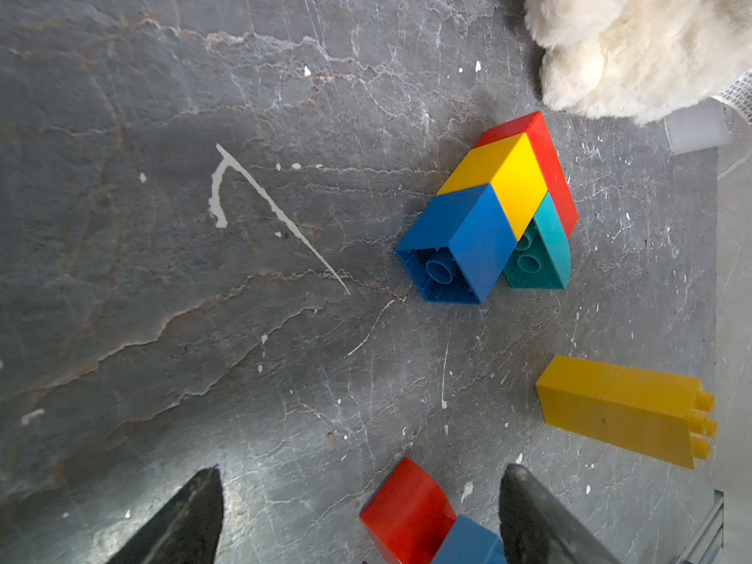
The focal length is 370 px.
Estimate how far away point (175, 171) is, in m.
0.11
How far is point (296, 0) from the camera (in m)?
0.14
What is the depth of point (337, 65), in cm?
14.9
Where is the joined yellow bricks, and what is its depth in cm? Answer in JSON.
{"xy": [621, 408], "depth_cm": 20.2}
